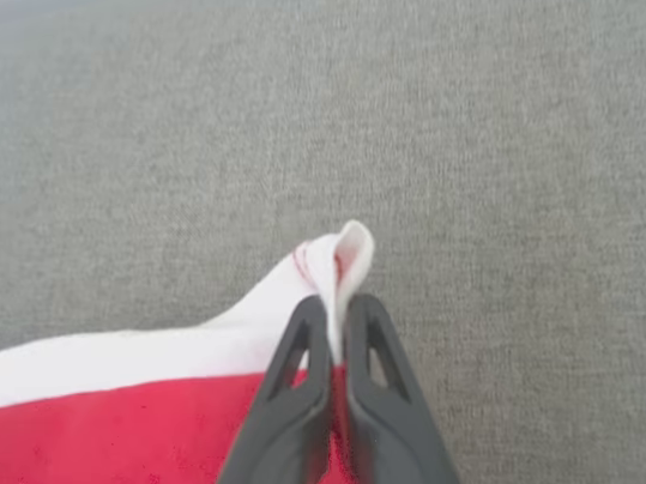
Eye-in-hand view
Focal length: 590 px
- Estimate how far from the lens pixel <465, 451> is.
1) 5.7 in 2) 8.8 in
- 1)
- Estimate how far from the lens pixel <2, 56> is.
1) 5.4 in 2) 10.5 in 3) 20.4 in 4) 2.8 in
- 2)
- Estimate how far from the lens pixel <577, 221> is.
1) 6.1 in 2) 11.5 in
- 1)
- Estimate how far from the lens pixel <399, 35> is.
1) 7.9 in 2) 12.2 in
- 1)
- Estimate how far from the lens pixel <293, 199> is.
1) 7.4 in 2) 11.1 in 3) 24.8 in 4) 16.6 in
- 1)
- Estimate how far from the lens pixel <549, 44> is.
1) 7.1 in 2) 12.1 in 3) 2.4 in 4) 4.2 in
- 1)
